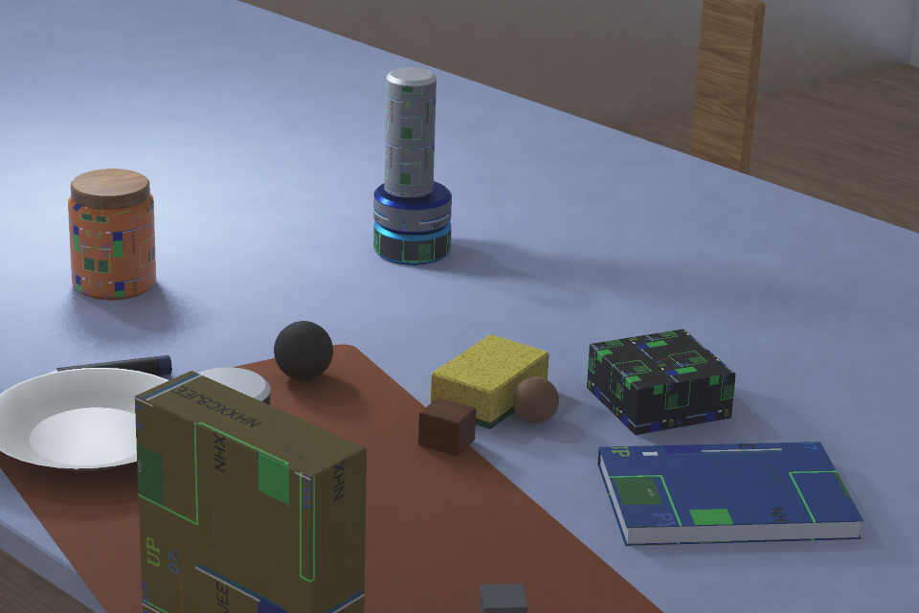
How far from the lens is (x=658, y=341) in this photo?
6.462 feet

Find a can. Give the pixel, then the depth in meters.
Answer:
[413,211], 2.204 meters

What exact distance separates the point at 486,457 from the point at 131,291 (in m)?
0.478

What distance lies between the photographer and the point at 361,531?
4.835 feet

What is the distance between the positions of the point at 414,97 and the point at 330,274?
0.210 metres

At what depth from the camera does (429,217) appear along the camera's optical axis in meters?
2.213

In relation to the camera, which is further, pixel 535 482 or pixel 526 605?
pixel 535 482

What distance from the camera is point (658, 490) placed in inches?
69.68

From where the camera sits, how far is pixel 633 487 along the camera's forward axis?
1774 millimetres

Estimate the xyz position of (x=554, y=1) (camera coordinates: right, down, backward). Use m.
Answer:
(0.234, -0.749, -5.062)

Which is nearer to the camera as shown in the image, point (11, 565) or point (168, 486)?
point (168, 486)

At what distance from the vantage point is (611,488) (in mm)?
1792

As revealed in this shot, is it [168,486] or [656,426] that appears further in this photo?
[656,426]

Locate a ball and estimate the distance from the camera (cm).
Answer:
(303,351), 194.1 cm

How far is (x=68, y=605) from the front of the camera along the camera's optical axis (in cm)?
322.9

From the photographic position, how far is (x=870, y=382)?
2.012 m

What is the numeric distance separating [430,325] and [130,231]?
31.9 centimetres

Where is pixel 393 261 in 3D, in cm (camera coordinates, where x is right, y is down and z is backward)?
(-7.1, -4.8, -223.5)

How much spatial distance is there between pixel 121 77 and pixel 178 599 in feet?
4.422
